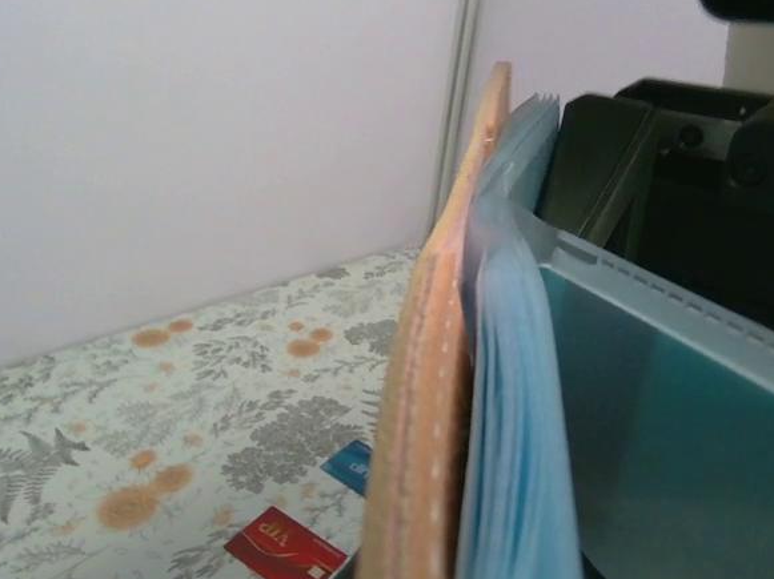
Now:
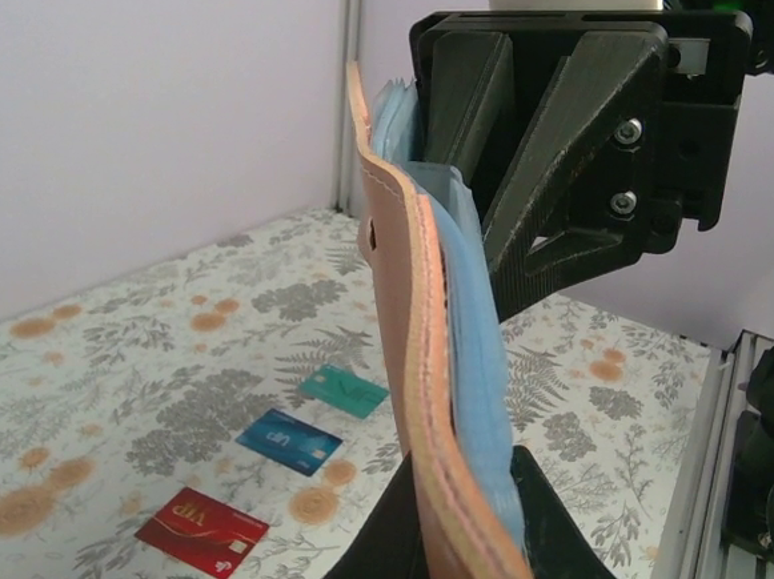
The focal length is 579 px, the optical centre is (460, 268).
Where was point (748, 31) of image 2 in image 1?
moved
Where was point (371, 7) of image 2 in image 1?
[479, 61]
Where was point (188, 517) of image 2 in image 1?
[272, 536]
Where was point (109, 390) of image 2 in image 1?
[211, 404]
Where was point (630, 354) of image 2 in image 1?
hidden
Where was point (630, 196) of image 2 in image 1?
moved
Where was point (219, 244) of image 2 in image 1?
[317, 274]
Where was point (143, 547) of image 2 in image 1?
[230, 559]
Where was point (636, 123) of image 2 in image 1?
moved
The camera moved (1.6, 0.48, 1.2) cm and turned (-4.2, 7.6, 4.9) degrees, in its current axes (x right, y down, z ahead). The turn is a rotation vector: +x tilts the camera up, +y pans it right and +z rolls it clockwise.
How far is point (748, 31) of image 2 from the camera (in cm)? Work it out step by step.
In image 1: it moved, so can't triangulate
Estimated depth ≈ 15.1 cm
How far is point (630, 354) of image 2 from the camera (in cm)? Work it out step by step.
In image 1: hidden, so can't triangulate
Estimated depth ≈ 75.1 cm
